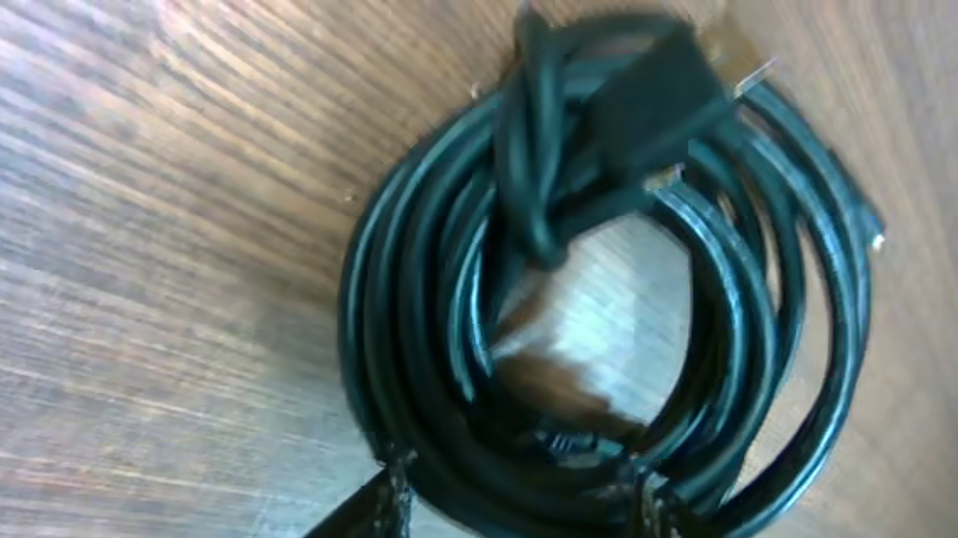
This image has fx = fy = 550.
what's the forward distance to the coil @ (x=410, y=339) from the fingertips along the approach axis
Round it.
2 centimetres
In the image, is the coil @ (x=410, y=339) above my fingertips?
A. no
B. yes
B
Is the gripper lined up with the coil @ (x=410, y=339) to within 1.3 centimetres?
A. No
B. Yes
A
